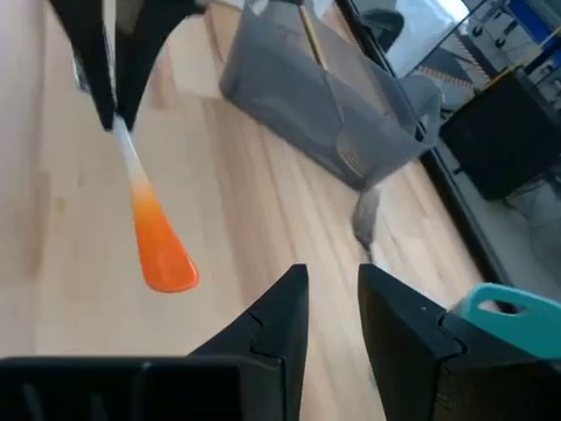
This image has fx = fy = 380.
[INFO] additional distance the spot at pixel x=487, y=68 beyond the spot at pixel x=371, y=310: 339 cm
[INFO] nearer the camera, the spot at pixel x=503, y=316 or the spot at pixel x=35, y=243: the spot at pixel x=35, y=243
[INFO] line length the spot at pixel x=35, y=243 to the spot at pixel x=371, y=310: 19 cm
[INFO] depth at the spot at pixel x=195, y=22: 39 cm
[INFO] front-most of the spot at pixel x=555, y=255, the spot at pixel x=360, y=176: the spot at pixel x=360, y=176
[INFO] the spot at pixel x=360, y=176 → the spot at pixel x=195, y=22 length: 23 cm
